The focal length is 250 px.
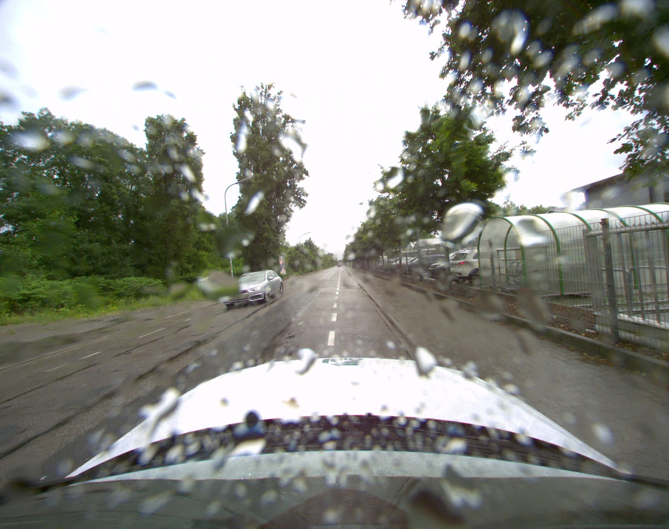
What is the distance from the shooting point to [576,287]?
6983 mm

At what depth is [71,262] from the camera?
26.4m

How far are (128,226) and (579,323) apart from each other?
2046 inches

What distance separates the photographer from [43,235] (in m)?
24.5

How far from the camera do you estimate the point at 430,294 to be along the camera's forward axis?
29.9ft

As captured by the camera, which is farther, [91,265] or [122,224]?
[122,224]

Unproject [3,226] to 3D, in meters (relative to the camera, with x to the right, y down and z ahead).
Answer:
(-31.76, -3.37, 23.69)

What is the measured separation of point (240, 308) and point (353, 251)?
117ft

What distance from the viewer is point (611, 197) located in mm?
22089

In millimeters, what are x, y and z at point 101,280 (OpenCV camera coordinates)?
(-24659, 1825, 25975)

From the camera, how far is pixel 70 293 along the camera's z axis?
2077 cm

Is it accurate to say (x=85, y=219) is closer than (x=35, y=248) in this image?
No

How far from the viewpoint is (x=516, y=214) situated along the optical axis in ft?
251

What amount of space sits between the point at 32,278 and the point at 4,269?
1.69 m

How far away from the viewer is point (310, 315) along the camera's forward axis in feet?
24.2

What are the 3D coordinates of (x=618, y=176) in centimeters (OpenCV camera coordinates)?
(328, -100, 294)

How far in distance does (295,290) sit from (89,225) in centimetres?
3139

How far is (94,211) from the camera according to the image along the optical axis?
29.1 metres

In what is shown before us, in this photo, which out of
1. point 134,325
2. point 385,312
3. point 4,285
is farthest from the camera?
point 4,285

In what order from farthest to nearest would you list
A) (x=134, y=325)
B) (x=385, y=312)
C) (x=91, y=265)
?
1. (x=91, y=265)
2. (x=134, y=325)
3. (x=385, y=312)

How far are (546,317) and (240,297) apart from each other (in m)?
10.5

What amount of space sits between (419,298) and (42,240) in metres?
35.2

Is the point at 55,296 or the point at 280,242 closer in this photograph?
the point at 55,296
